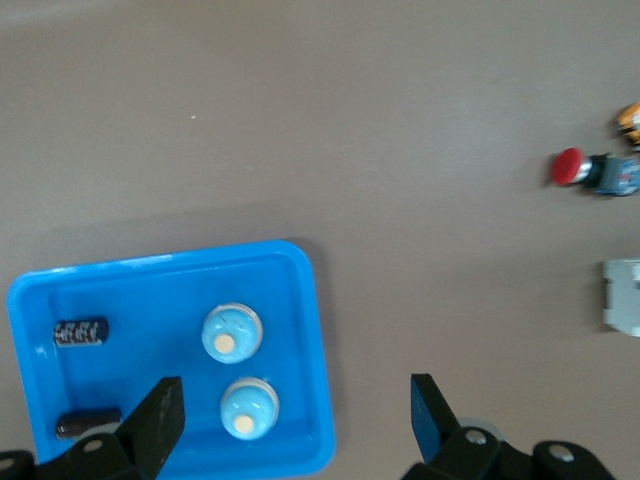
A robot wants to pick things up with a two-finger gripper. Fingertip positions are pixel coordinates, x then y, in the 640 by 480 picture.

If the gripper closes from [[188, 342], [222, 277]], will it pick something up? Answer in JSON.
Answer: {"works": false, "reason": "slips"}

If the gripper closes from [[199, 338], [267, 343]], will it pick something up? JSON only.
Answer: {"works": true}

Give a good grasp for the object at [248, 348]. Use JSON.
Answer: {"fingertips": [[201, 307], [265, 353]]}

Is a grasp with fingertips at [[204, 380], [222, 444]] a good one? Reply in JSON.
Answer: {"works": false, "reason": "misses"}

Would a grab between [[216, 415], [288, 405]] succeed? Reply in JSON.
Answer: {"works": true}

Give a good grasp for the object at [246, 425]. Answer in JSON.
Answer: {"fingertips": [[215, 391], [286, 417]]}

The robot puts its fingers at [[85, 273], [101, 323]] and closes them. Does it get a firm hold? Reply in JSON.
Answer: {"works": false, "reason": "finger_hits_object"}

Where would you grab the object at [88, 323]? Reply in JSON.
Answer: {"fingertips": [[87, 307], [90, 347]]}

